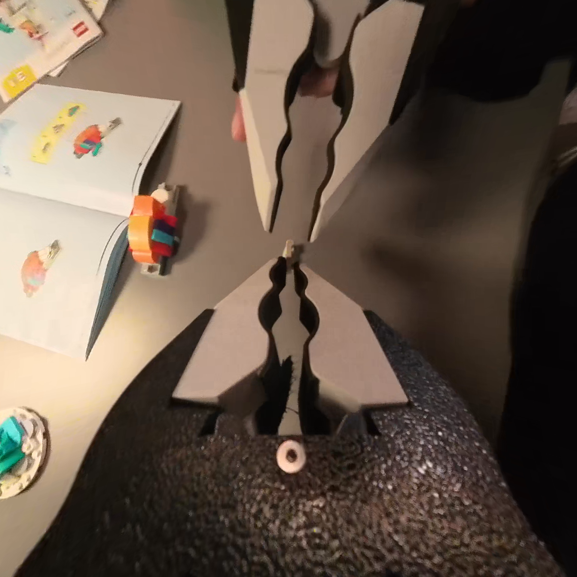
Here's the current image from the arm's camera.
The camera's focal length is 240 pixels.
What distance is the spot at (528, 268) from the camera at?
16.7 cm, roughly.
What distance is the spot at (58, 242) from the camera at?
20.7 cm, roughly.
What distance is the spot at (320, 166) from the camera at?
20.5 cm, roughly.
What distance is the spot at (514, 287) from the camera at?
17.1 cm, roughly.
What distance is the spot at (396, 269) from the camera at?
18.3 cm, roughly.
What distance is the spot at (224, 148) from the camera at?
21.9 cm, roughly.
